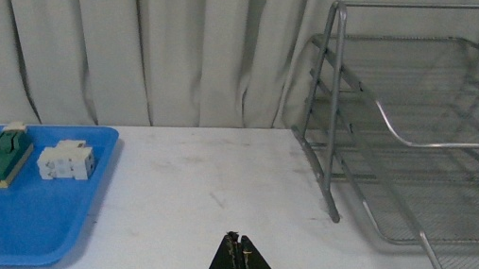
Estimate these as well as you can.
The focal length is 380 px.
Prompt: Give me the range from the camera to the white breaker. [cm] Number only.
Response: 57.7

Prompt: Which one is deeper in the image, the rack or the green-topped switch?
Response: green-topped switch

Prompt: I need the width of the white breaker. [cm] Number only.
Response: 8.3

